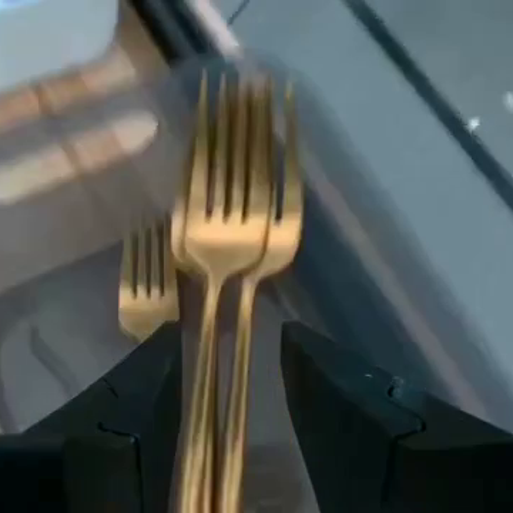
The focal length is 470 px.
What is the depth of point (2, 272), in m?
0.192
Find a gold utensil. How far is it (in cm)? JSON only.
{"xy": [148, 294], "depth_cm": 18.0}
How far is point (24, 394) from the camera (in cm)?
17.6
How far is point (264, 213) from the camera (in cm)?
14.7
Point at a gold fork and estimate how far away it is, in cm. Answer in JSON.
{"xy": [285, 227], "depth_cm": 14.7}
